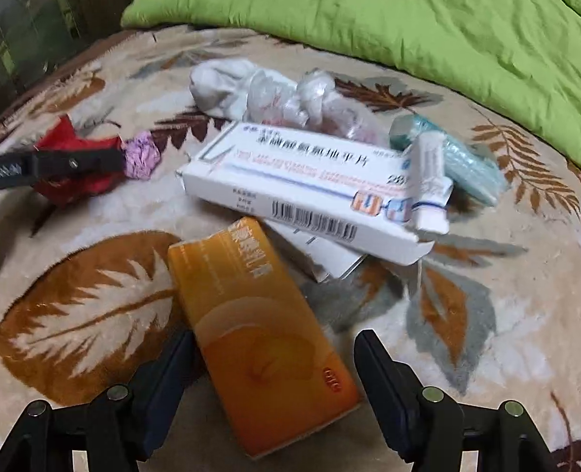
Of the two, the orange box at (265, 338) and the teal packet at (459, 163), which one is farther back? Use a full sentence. Between the orange box at (265, 338) and the teal packet at (459, 163), the object deeper in the scene is the teal packet.
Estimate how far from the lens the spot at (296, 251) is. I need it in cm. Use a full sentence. Measured from the camera, the spot at (296, 251) is 12.7 cm away.
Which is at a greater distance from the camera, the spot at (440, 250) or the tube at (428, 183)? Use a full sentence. Comparing how far the spot at (440, 250) and the tube at (428, 183) are from the camera, the farther is the spot at (440, 250).
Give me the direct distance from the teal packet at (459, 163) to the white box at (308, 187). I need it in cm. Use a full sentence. The distance of the teal packet at (459, 163) from the white box at (308, 187) is about 9.3 cm.
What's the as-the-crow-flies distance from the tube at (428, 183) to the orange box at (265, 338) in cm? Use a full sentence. distance from the tube at (428, 183) to the orange box at (265, 338) is roughly 8.6 cm
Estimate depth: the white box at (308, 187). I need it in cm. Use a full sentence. From where the picture was taken, the white box at (308, 187) is about 12.4 cm away.
